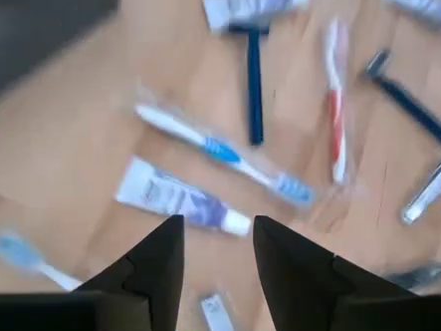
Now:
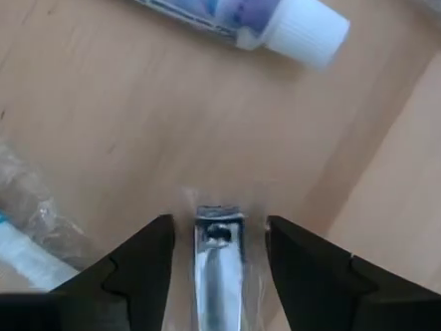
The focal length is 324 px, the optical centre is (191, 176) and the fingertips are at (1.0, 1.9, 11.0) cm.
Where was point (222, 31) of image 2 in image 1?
[206, 227]
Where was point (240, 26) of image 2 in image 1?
[211, 225]
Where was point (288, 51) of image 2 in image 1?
[230, 231]
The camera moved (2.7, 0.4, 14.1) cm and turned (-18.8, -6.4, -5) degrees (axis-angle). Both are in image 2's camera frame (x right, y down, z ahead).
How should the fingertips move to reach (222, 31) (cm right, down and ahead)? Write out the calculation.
In image 1: (206, 227)
Lens distortion: small
With the camera's turn undone = (206, 227) rotated by (18.8, 6.4, 5) degrees = (243, 122)
Disparity in y = 122 − 31 = 91 px
Pixels from centre = 122 − 176 = -54 px
Depth = (focal length × move down − pixels from centre × move ahead) / disparity = (324 × 0.4 − (-54) × 14.1) / 91 = (129.6 − (-761.4)) / 91 = 891 / 91 = 9.8 cm
Right of the camera = (x − centre x) × depth / focal length = (222 − 191) × 9.8 / 324 = 0.9 cm
Down from the camera = (y − centre y) × depth / focal length = (31 − 176) × 9.8 / 324 = -4.4 cm
From the fingertips = (right, down, depth) − fingertips = (0.9, -4.4, 9.8) − (1.0, 1.9, 11.0) = (-0.1, -6.3, -1.2) cm
Between the fingers? no
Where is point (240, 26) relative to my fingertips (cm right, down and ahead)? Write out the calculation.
In image 1: (211, 225)
Lens distortion: small
With the camera's turn undone = (211, 225) rotated by (18.8, 6.4, 5) degrees = (248, 121)
Disparity in y = 121 − 26 = 95 px
Pixels from centre = 121 − 176 = -55 px
Depth = (focal length × move down − pixels from centre × move ahead) / disparity = (324 × 0.4 − (-55) × 14.1) / 95 = (129.6 − (-775.5)) / 95 = 905.1 / 95 = 9.5 cm
Right of the camera = (x − centre x) × depth / focal length = (240 − 191) × 9.5 / 324 = 1.4 cm
Down from the camera = (y − centre y) × depth / focal length = (26 − 176) × 9.5 / 324 = -4.4 cm
From the fingertips = (right, down, depth) − fingertips = (1.4, -4.4, 9.5) − (1.0, 1.9, 11.0) = (0.4, -6.3, -1.5) cm
Between the fingers? no
